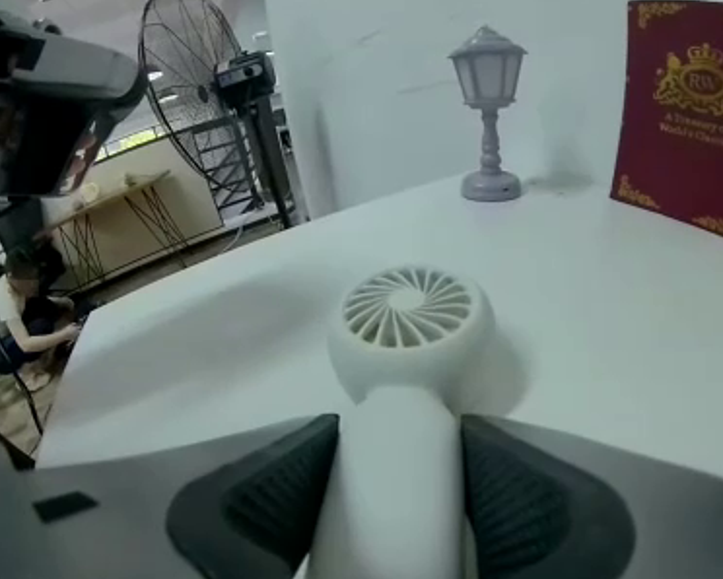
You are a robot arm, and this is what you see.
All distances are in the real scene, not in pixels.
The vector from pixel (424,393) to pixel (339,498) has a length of 1.8 inches.
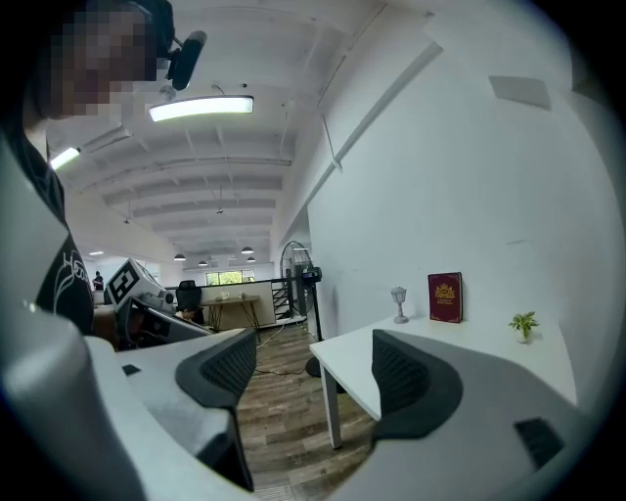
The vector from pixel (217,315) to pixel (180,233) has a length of 155.7 inches.
